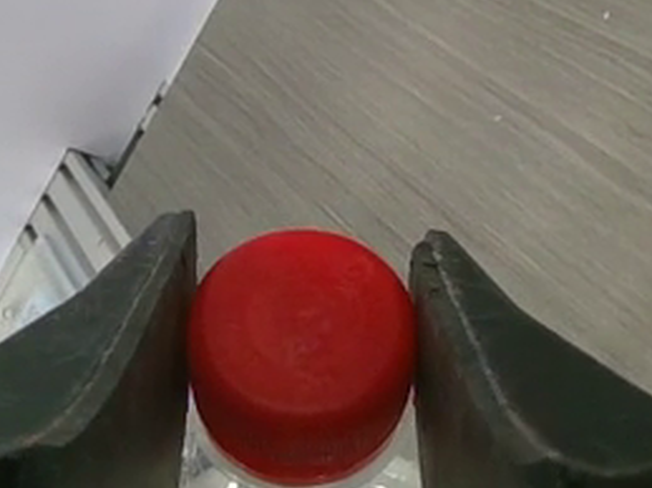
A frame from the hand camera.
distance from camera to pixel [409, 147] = 52.7cm
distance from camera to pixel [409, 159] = 52.5cm
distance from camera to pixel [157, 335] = 10.8cm
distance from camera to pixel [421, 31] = 53.7cm
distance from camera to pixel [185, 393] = 13.0cm
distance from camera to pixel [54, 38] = 71.4cm
